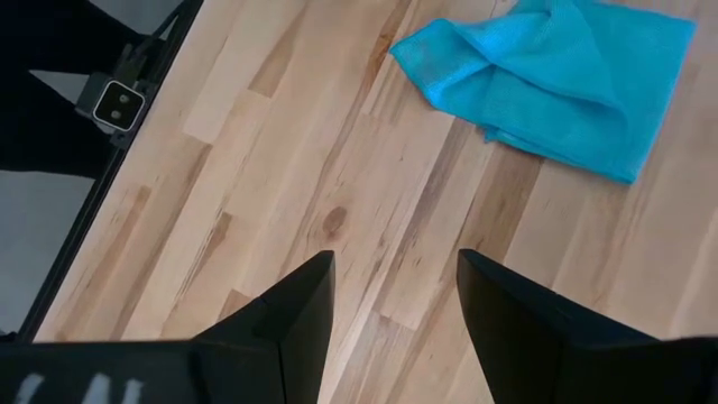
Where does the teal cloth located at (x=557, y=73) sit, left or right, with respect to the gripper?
right
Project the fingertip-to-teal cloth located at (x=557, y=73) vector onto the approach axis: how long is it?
23.3 cm
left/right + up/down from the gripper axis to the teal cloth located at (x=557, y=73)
right: 15.2 cm and up: 5.0 cm
